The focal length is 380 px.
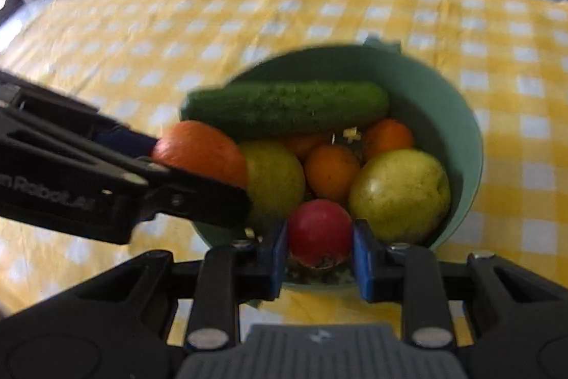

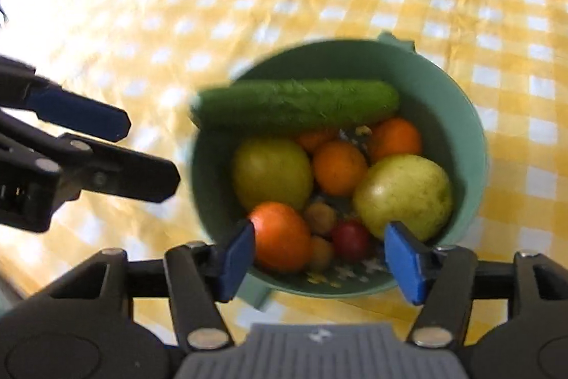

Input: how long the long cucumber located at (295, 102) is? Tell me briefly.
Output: It measures roughly 152 millimeters.
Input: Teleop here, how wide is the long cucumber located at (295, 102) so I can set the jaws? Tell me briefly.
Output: I'd estimate 37 millimeters.
